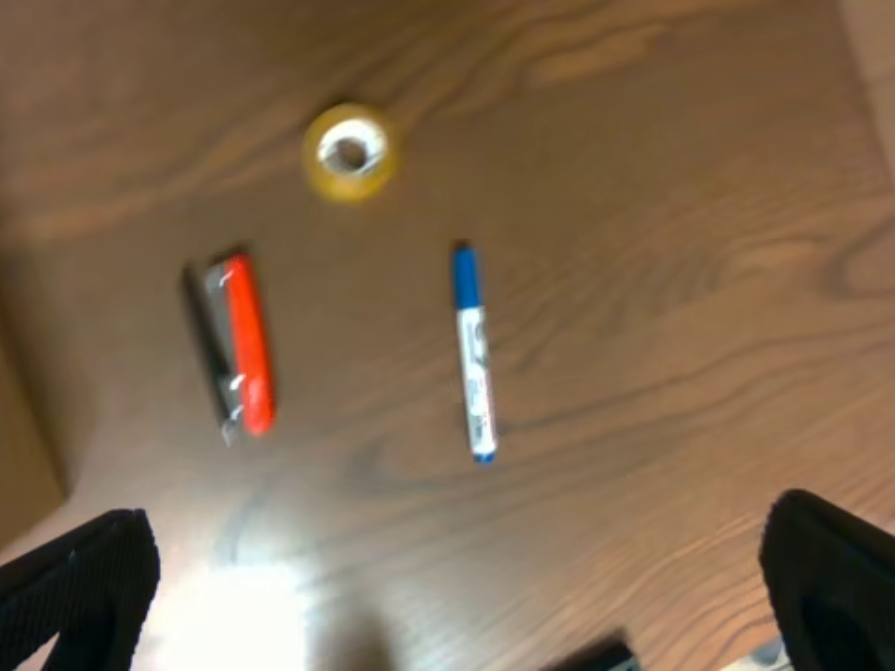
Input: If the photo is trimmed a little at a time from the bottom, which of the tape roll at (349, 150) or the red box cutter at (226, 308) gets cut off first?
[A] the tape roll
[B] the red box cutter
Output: [B]
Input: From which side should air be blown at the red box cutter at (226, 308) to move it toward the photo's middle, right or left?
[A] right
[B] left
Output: [B]
